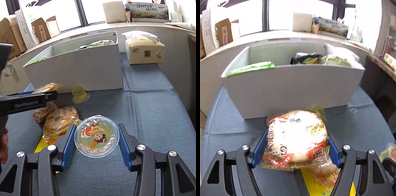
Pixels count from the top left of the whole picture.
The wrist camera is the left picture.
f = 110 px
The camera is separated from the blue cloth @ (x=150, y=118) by 197 mm.
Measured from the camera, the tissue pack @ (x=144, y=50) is 325 mm away.
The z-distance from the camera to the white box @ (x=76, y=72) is 265 mm.
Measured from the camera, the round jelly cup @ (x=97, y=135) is 106 mm away.
